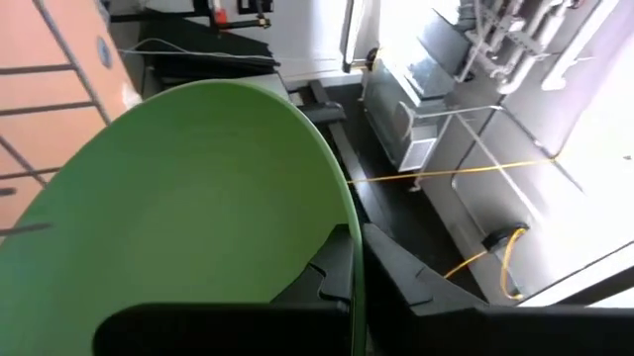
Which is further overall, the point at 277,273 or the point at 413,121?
the point at 413,121

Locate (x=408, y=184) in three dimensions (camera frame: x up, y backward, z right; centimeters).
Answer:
(-3.9, -386.3, 106.9)

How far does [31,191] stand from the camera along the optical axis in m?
0.39

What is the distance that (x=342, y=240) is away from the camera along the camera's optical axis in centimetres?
8.7

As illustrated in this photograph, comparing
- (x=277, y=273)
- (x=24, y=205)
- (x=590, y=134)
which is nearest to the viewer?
(x=277, y=273)

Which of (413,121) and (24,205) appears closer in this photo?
(24,205)

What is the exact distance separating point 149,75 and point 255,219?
3787mm

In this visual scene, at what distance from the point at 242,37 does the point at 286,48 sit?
1.764 ft

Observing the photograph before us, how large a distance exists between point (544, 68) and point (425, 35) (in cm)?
104.8

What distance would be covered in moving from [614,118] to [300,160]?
2.50 metres

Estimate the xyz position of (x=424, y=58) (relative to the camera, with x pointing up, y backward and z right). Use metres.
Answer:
(1.149, -2.991, 0.980)

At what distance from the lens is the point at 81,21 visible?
663 millimetres

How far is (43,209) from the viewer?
0.608 ft

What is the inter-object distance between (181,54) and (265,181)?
3.74m

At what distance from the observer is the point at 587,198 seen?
210.9cm

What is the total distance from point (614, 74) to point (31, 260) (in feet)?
8.51

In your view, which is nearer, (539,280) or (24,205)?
(24,205)

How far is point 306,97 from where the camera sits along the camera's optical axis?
4.04m

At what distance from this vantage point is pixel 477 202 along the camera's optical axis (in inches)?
122.11

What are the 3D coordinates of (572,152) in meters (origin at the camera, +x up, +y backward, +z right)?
(0.194, -2.156, 1.714)

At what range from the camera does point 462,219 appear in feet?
10.98

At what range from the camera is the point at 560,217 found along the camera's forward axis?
7.587 feet

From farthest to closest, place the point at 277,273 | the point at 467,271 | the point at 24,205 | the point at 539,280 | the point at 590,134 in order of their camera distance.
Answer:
the point at 467,271
the point at 539,280
the point at 590,134
the point at 24,205
the point at 277,273
